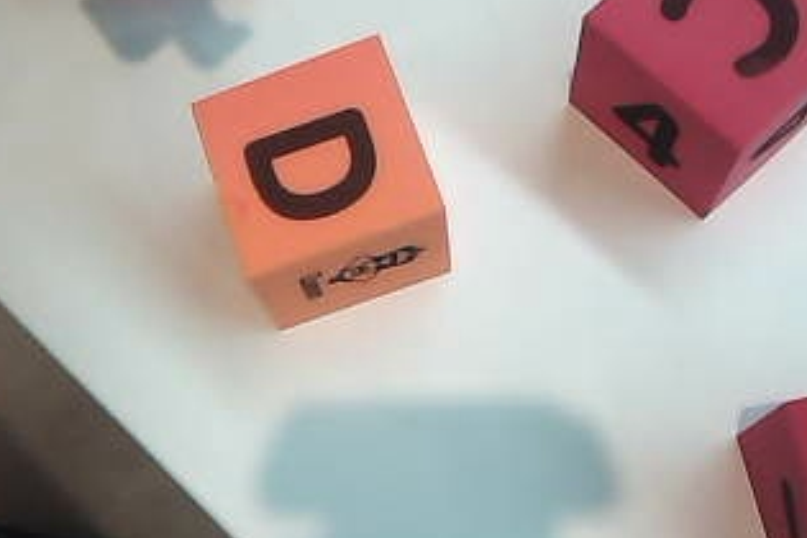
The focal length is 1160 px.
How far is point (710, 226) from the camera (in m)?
0.32
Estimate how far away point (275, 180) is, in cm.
28.3
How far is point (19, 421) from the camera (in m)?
1.14
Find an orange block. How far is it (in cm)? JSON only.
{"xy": [331, 203], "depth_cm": 27.9}
